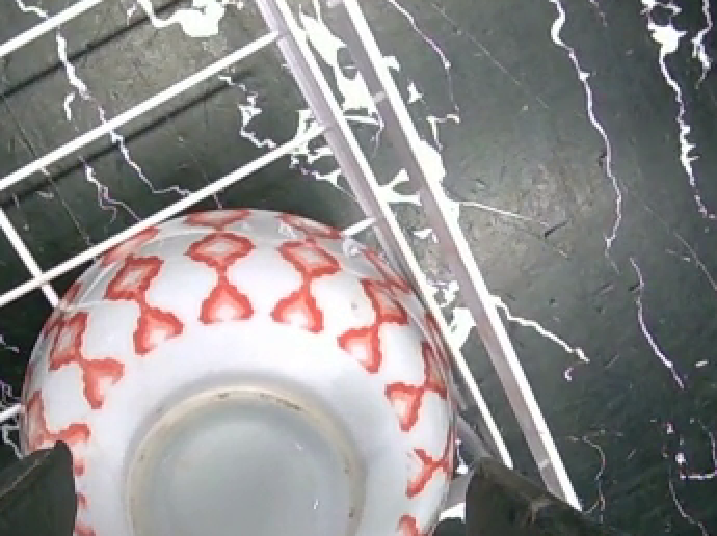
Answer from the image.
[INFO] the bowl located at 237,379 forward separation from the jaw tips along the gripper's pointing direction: 2.3 cm.
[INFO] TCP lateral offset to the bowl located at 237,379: 0.6 cm left.
